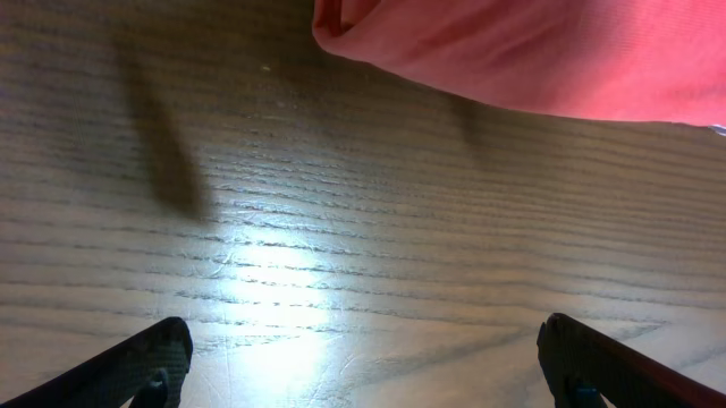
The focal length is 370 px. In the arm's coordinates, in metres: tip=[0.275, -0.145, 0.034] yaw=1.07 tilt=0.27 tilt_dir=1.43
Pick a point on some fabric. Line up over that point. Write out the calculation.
Fabric: at (610, 60)
Going straight down, the gripper lands at: (332, 253)
Gap right in the picture ≈ 0.091 m
Gap up in the picture ≈ 0.068 m
Picture right, in the arm's axes = (cos(yaw), sin(yaw)) = (cos(1.07), sin(1.07)) = (0.480, 0.877)
Picture up, in the arm's axes = (-sin(yaw), cos(yaw)) = (-0.877, 0.480)
Move = gap right × picture right + gap up × picture up = 0.091 × (0.480, 0.877) + 0.068 × (-0.877, 0.480) = (-0.016, 0.112) m
Target = tip + move = (0.275, -0.145) + (-0.016, 0.112) = (0.259, -0.033) m
Distance to move = √((-0.016)² + 0.112²) = 0.113 m
Lined up before moving (within 0.02 m)? 0.113 ≥ 0.02, so no
